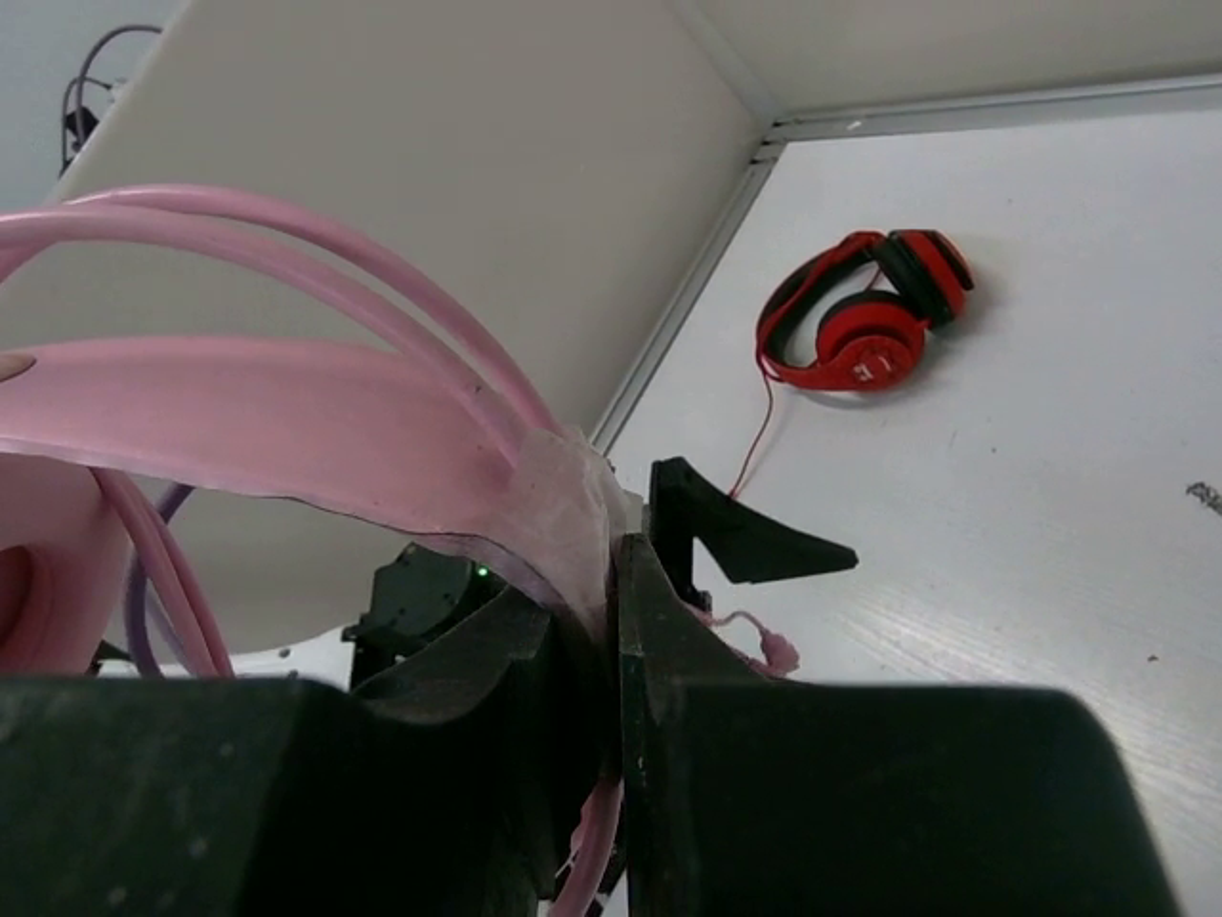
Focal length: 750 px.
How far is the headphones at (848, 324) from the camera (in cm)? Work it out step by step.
True size ≈ 17.2 cm
Edge pixels: (790, 383), (940, 233)
Size in pixels = √((940 - 790)² + (383 - 233)²) = 212 px
Distance from the camera = focal length × true size / size in pixels = 750 × 17.2 / 212 = 60.8 cm
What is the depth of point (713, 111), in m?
0.932
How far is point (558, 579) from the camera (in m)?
0.103
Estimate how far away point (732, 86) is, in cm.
93.6
